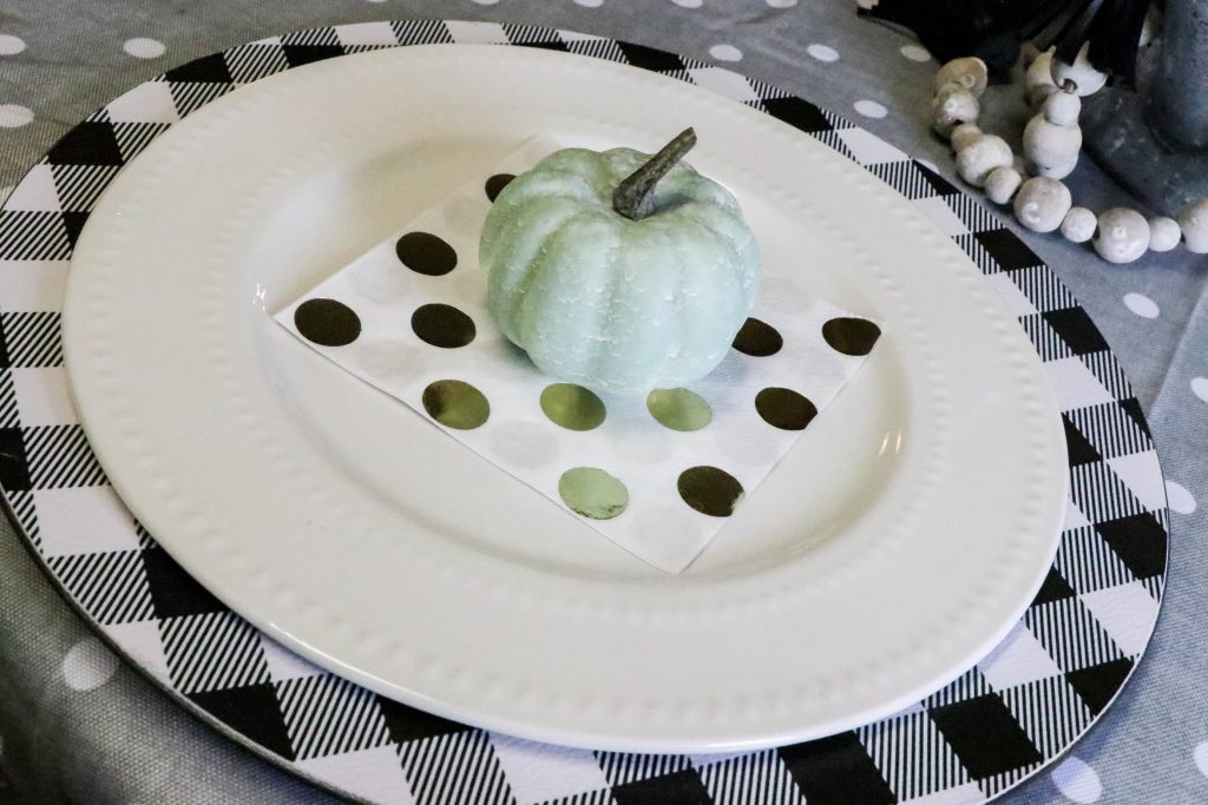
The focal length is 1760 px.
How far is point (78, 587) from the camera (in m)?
0.391
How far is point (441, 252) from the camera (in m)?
0.507
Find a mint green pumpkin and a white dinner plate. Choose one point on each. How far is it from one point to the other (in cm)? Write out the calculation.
Mint green pumpkin: at (619, 270), depth ≈ 45.6 cm
White dinner plate: at (477, 539), depth ≈ 43.7 cm
Offset across the image ≈ 7.7 cm
Depth offset = 45.6 - 43.7 = 1.9 cm
Total distance = √(offset across the image² + depth offset²) = √(7.7² + 1.9²) = 7.9 cm
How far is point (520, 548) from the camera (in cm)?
43.7
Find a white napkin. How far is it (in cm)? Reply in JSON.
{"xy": [517, 395], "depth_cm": 47.5}
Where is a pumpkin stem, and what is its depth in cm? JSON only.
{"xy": [649, 177], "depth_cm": 46.4}
